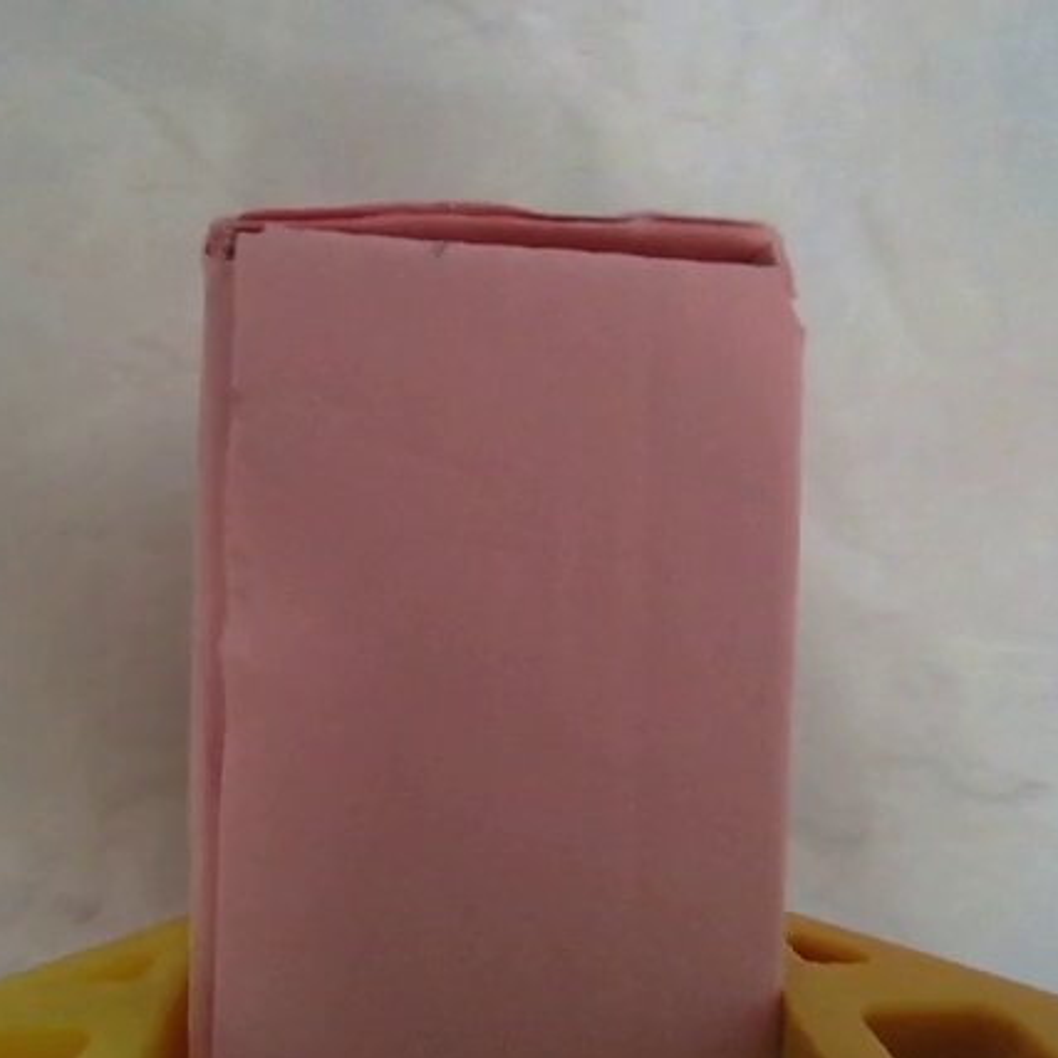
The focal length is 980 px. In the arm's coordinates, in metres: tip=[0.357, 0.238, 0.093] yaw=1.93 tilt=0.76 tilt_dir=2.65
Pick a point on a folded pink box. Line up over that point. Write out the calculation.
Folded pink box: at (501, 645)
Going straight down, the gripper lands at: (467, 965)
Gap right in the image ≈ -0.012 m (measured in the arm's xy plane; from this camera angle, the point appears right of the landing spot)
Gap up in the image ≈ 0.031 m
Image right, in the arm's axes = (cos(yaw), sin(yaw)) = (cos(1.93), sin(1.93)) = (-0.352, 0.936)
Image up, in the arm's axes = (-sin(yaw), cos(yaw)) = (-0.936, -0.352)
Move = gap right * image right + gap up * image up = -0.012 * (-0.352, 0.936) + 0.031 * (-0.936, -0.352) = (-0.025, -0.022) m
Goal = tip + move = (0.357, 0.238) + (-0.025, -0.022) = (0.332, 0.216) m
Distance to move = sqrt((-0.025)^2 + (-0.022)^2) = 0.033 m
Already lined up (within 0.02 m)? 0.033 >= 0.02, so no
